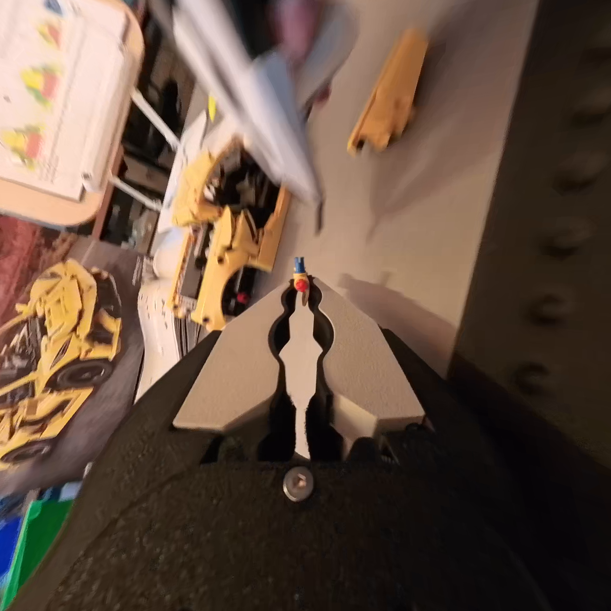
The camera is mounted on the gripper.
Operator: Find the depth of point <322, 216>. Roughly is fine.
Robot: 8 inches.
Operator: What's the distance between point <322, 216> and point <359, 497>? Roughly is fine.
Robot: 7 inches.
Operator: Between point <117, 402> and point <542, 393>, which is further from where the shot was taken?
Robot: Point <117, 402>.
Operator: Work out which of point <40, 530> and point <275, 180> is closer to the camera.
Robot: Point <275, 180>.
Operator: Check whether the distance from the camera to point <33, 87> is below 32 inches. Answer yes or no.
Robot: Yes.
